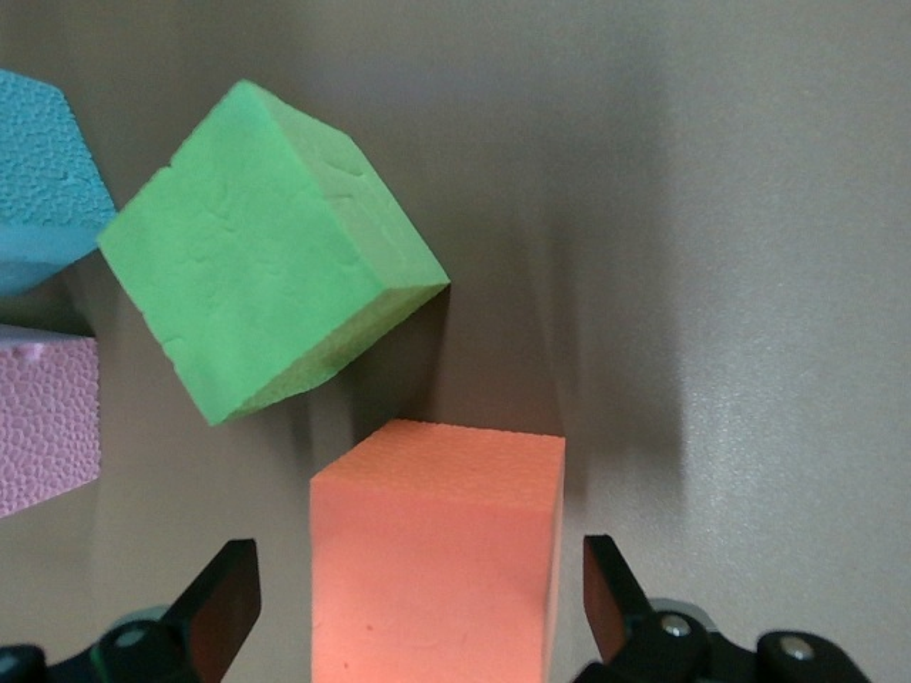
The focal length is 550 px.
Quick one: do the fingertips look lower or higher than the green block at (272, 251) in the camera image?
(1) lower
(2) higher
(1)
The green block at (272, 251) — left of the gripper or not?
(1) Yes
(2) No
(1)
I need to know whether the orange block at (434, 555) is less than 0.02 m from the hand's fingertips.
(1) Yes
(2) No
(2)
